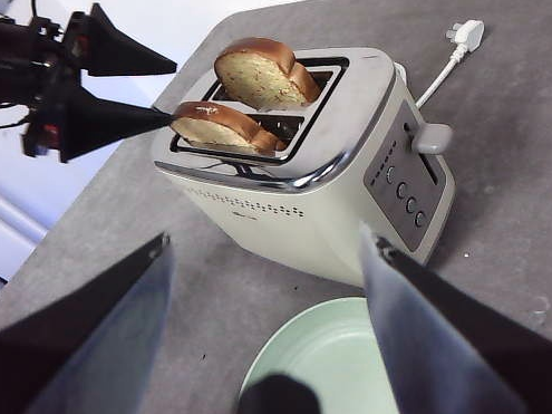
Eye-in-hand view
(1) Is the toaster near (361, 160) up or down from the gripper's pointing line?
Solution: Down.
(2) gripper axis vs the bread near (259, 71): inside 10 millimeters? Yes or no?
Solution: No.
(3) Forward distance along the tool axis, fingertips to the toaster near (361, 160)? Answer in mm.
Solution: 225 millimeters.
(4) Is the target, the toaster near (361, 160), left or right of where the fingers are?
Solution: Right.
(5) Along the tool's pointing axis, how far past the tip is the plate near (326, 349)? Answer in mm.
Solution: 237 millimeters.
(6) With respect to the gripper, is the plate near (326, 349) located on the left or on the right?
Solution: Right.
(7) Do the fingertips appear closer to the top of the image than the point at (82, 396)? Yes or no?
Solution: Yes.
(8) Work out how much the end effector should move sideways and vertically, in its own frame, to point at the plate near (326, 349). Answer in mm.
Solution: Right 51 millimeters and down 256 millimeters.
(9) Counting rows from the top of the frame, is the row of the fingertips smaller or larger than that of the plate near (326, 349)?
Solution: Smaller.
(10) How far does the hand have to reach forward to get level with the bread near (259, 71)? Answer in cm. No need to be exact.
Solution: 33 centimeters.
